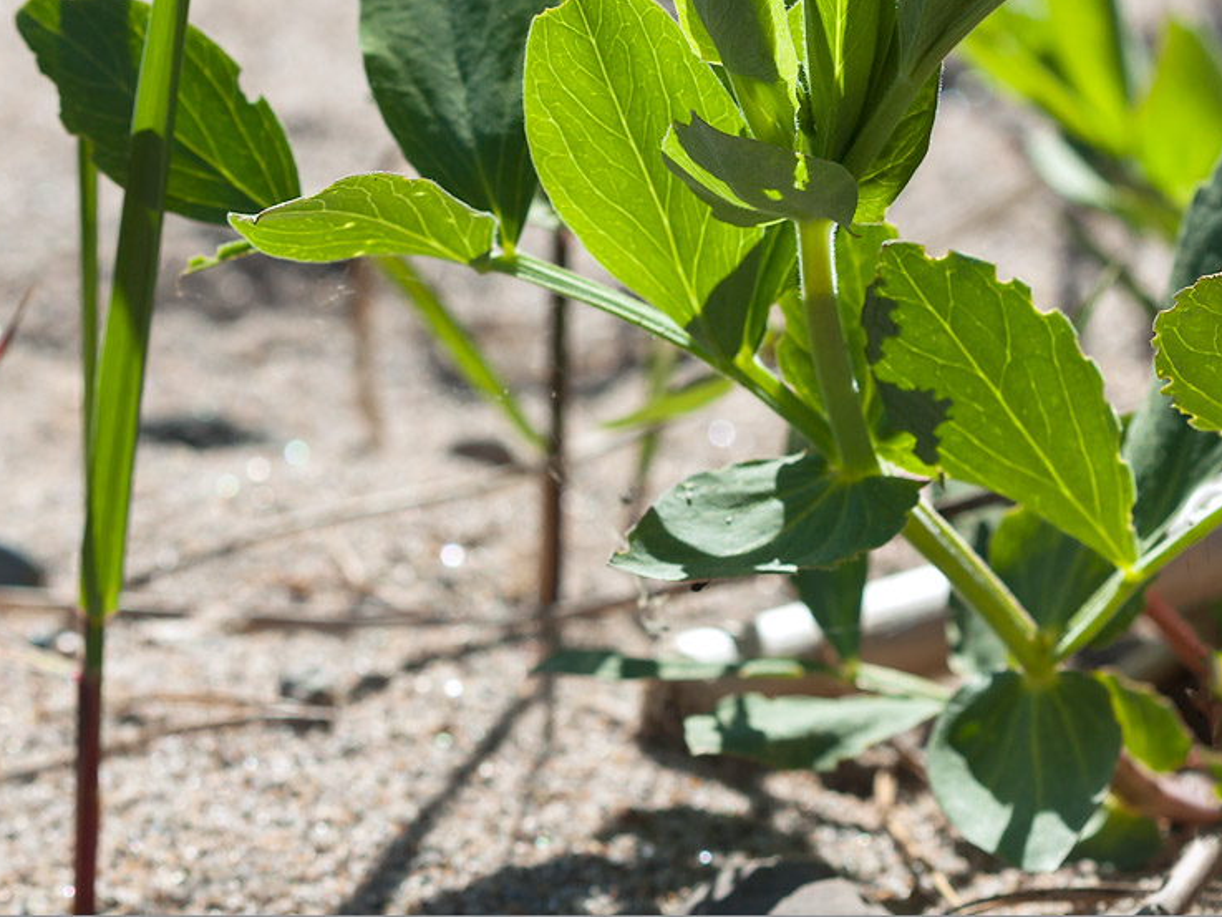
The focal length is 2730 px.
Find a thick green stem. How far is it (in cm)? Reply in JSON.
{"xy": [833, 350], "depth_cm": 23.2}
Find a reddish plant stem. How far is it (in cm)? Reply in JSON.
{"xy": [556, 443], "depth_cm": 30.5}
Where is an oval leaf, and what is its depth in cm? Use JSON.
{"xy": [456, 43], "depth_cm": 25.5}
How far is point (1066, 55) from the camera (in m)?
0.370
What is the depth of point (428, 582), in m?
0.356
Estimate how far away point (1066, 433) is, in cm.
24.1
